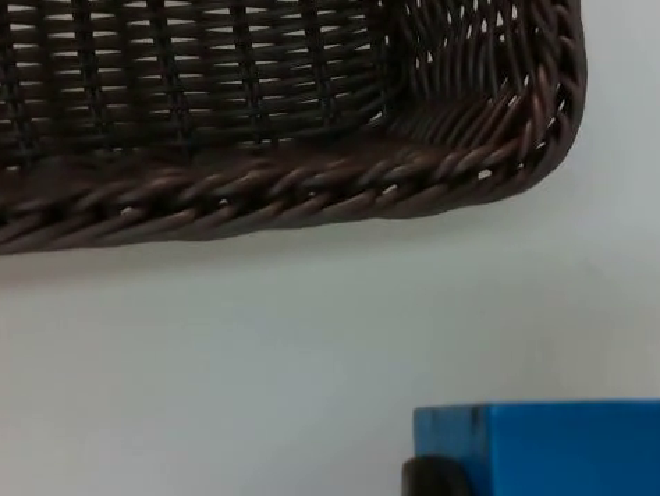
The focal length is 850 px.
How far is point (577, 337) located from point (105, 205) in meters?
0.22

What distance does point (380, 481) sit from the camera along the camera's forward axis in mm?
338

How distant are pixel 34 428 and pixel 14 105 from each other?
0.424 ft

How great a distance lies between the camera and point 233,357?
34.1 cm

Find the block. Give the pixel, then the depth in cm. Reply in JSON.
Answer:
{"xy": [613, 484], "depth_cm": 10.5}

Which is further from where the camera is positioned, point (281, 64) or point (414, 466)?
point (281, 64)

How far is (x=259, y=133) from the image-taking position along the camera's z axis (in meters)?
0.36

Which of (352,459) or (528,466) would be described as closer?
(528,466)

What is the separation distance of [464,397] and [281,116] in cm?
14.3

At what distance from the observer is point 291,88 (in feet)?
1.22

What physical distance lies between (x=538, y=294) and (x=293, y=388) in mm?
118

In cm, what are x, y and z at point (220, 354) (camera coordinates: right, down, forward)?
(-4.4, 4.3, 34.1)

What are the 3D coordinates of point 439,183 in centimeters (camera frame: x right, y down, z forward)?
(3.4, -2.0, 26.6)

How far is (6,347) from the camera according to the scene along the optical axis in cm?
32.5

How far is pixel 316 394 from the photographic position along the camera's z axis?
343 millimetres

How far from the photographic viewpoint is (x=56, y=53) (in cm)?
35.6

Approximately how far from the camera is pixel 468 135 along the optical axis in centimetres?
29.5

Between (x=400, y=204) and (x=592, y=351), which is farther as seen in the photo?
(x=592, y=351)
